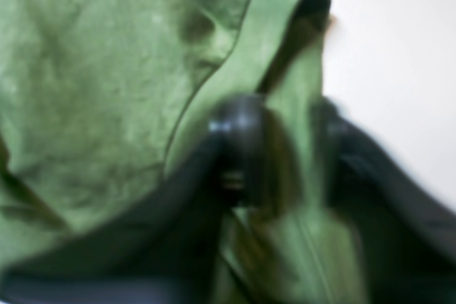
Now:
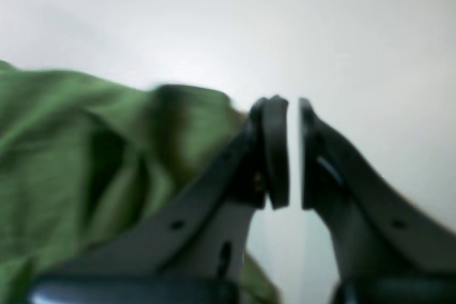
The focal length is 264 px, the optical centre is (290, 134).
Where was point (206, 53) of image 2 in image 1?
[388, 37]
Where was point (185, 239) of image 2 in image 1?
on the gripper
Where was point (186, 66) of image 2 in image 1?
[349, 50]
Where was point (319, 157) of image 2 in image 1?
on the gripper
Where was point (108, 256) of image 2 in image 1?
on the gripper
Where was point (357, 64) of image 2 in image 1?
out of view
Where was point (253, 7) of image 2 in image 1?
out of view
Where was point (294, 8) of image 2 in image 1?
out of view
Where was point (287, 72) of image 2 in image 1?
out of view
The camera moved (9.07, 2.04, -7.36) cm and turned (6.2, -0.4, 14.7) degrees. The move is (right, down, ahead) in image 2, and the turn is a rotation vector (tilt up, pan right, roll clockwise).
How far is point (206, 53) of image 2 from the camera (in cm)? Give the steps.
Same point in image 1: (388, 37)
Lens distortion: small
Corrected for the turn = (388, 37) rotated by (-6.2, 0.4, -14.7) degrees = (363, 47)
Parallax in x = 363 - 206 = 157 px
Pixels from centre = 363 - 290 = 73 px
Depth = (focal length · move right - pixels from centre · move ahead) / parallax = (264 · 9.07 - 73 · (-7.36)) / 157 = (2394.48 - (-537.28)) / 157 = 2931.76 / 157 = 18.7 cm
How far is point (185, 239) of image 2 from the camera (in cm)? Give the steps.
Same point in image 1: it moves with the camera, so can't triangulate
Estimated depth ≈ 5.3 cm
